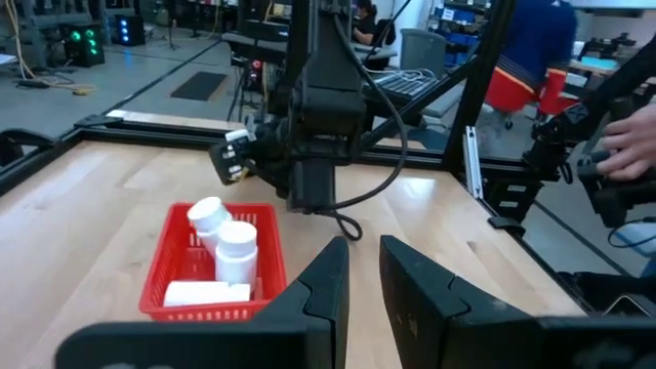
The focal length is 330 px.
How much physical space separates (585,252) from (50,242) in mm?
2472

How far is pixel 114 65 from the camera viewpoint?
13.450 ft

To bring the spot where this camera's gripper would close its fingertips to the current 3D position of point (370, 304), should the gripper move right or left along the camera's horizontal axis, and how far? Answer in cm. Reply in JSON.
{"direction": "right", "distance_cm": 3.3}

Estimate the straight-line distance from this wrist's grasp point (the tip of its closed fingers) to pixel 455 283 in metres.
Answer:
0.042

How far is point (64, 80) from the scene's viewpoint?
10.782 ft

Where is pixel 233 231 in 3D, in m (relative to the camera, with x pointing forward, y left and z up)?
(0.317, 0.093, -0.041)

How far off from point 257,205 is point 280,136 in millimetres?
99

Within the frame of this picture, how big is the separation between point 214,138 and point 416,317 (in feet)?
2.130

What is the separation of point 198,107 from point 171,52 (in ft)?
7.564

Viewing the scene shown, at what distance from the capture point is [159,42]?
4.956 m

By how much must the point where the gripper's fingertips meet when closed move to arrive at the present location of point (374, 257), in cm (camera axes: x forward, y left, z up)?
(32.1, -4.7, -7.1)

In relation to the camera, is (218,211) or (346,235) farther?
(346,235)

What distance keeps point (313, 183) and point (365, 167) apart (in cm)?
32.7

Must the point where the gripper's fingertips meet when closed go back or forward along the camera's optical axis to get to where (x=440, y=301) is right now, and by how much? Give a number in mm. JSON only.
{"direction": "back", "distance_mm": 46}

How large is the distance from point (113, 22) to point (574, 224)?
5.691 metres

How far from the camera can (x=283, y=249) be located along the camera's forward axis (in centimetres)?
41.9

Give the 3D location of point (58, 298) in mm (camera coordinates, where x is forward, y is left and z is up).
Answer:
(308, 255, -104)

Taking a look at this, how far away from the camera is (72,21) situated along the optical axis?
355.7 centimetres

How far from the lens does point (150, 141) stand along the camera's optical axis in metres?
0.621

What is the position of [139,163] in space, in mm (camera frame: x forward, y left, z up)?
(555, 321, 41)

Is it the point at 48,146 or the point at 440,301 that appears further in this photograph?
the point at 48,146

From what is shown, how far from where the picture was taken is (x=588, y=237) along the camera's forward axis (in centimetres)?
214.5

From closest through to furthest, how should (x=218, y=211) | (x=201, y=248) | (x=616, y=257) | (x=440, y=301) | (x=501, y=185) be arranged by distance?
(x=440, y=301), (x=218, y=211), (x=201, y=248), (x=501, y=185), (x=616, y=257)

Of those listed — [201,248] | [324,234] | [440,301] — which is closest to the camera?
[440,301]

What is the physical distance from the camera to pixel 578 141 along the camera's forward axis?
2.329 feet

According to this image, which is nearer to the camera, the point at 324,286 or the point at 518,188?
the point at 324,286

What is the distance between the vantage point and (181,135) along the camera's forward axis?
0.649 meters
